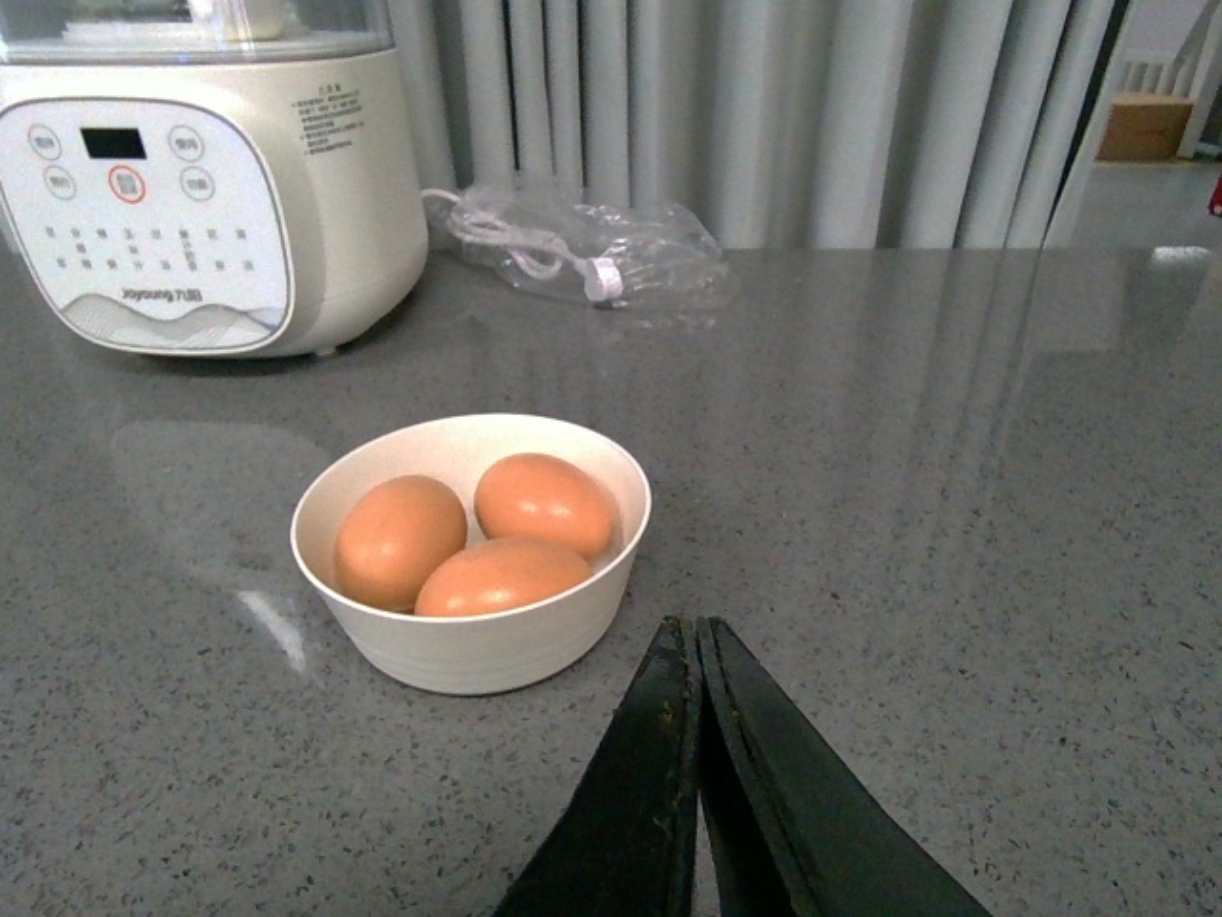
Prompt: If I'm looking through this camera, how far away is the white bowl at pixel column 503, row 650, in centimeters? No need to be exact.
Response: 22 centimeters.

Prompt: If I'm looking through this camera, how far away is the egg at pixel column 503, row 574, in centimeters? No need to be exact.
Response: 23 centimeters.

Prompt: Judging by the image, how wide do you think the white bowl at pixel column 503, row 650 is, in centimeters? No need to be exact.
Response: 10 centimeters.

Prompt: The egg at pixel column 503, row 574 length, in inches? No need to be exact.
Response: 2 inches.

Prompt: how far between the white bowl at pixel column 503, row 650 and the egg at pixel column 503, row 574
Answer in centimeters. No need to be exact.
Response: 2 centimeters.

